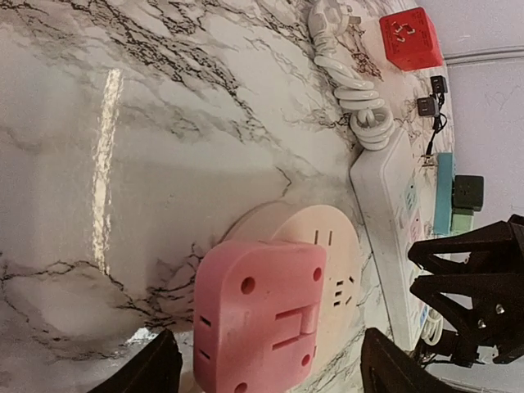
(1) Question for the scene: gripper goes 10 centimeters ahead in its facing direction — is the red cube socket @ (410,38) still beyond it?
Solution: Yep
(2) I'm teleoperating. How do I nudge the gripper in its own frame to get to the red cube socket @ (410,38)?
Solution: 6.3 inches to the right; 6.0 inches up; 9.5 inches forward
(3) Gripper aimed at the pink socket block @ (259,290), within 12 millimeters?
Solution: Nope
